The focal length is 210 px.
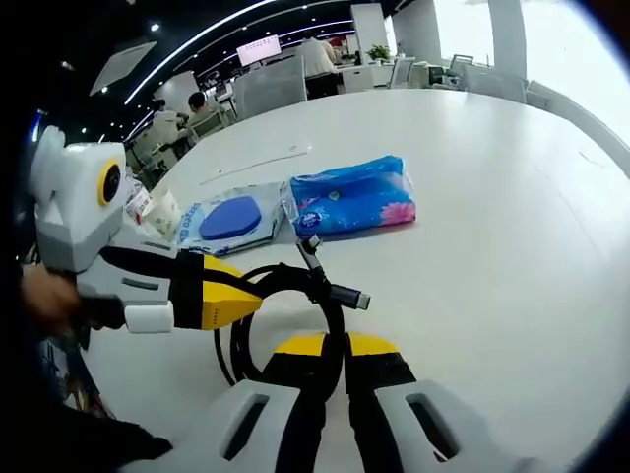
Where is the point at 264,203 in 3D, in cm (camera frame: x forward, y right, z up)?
(30.0, -10.3, 5.7)

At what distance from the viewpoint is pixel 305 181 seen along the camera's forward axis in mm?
230

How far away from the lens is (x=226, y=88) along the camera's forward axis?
8.046 ft

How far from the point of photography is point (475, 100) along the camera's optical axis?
56.5cm

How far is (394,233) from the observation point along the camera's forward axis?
218mm

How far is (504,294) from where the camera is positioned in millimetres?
144

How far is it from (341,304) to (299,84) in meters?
1.06

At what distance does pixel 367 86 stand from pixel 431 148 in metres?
2.80

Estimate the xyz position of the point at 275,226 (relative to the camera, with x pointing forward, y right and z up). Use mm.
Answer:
(252, -71, 19)

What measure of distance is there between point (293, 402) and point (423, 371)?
12.1 centimetres

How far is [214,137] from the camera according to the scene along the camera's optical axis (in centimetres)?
82.1

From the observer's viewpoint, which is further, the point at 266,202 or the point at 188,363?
the point at 266,202

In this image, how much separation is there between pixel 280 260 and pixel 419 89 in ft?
3.21

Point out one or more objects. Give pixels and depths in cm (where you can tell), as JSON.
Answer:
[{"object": "thin strip", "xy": [256, 166], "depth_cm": 40.8}, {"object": "cable", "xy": [295, 280]}, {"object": "blue tissue pack", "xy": [354, 202], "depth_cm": 22.6}]

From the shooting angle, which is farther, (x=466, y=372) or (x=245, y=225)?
(x=245, y=225)

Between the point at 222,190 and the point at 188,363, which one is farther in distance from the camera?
the point at 222,190

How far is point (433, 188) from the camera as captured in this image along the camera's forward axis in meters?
0.25

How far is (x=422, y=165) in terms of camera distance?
28.9 cm
